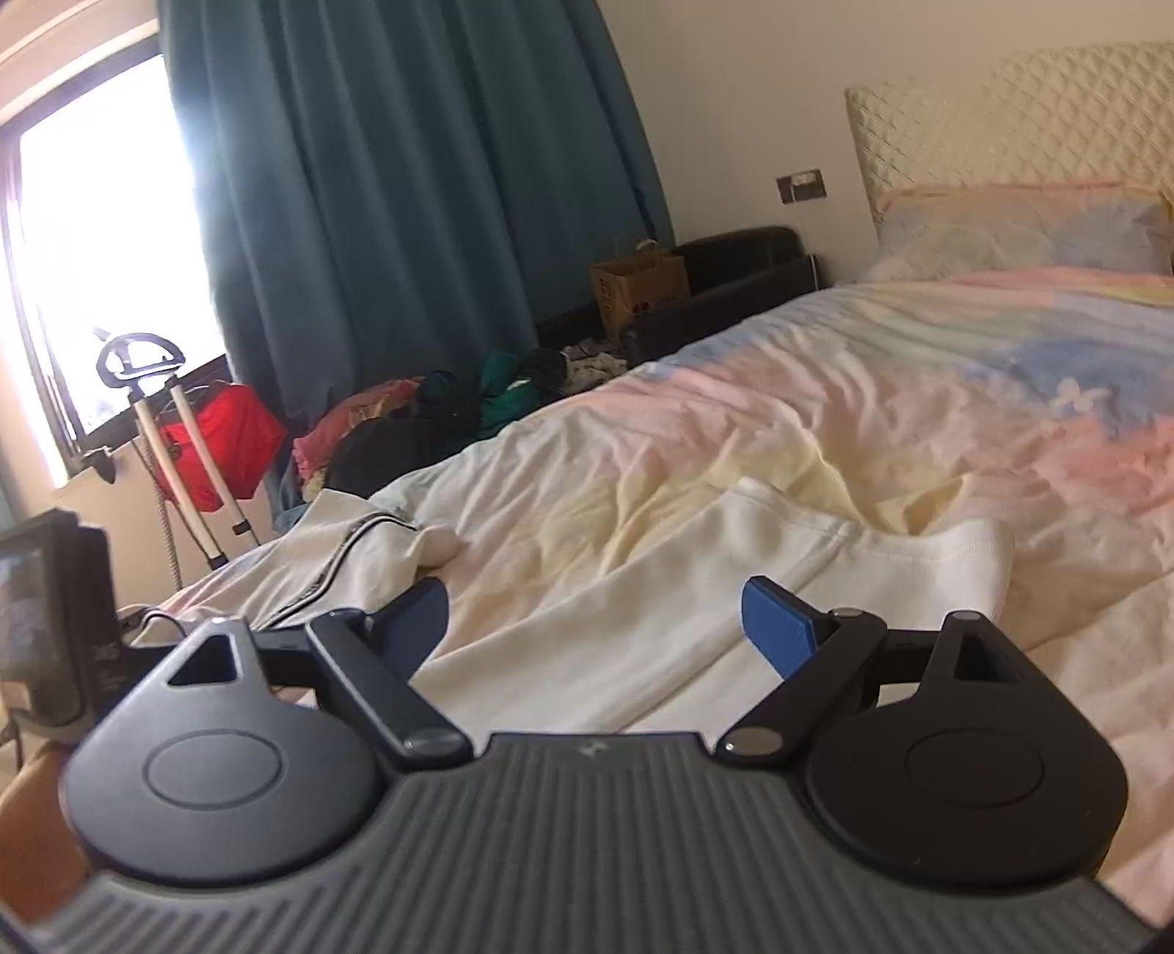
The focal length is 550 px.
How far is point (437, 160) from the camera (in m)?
1.49
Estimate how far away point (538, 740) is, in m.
0.06
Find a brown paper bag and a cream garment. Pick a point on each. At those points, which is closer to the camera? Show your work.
Brown paper bag: pixel (642, 282), depth ~ 159.2 cm
Cream garment: pixel (650, 650), depth ~ 30.8 cm
Comparison: 30.8 < 159.2
Closer to the camera: cream garment
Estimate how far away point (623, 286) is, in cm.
158.1
